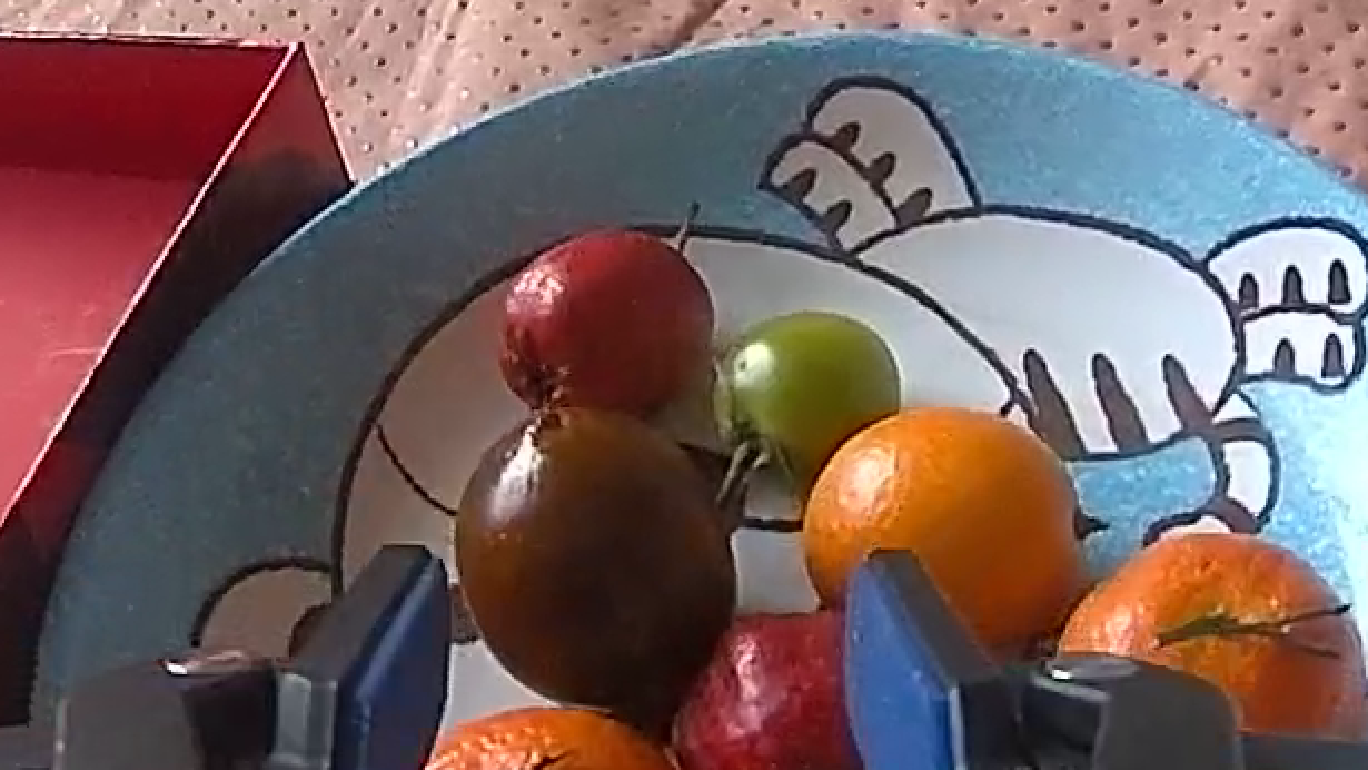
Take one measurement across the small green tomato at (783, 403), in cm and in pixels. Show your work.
Physical span ≈ 2.5 cm
Edge pixels: (737, 445), (868, 328)
Apparent span = √((868 − 737)² + (445 − 328)²) = 176 px
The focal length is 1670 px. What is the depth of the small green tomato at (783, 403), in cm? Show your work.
Distance from the camera = focal length × physical span / apparent span = 1670 × 2.5 / 176 = 23.7 cm
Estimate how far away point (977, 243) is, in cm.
26.2
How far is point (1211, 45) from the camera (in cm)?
27.8
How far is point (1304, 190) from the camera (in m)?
0.231
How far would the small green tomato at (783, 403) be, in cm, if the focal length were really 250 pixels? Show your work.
Distance from the camera = focal length × physical span / apparent span = 250 × 2.5 / 176 = 3.6 cm
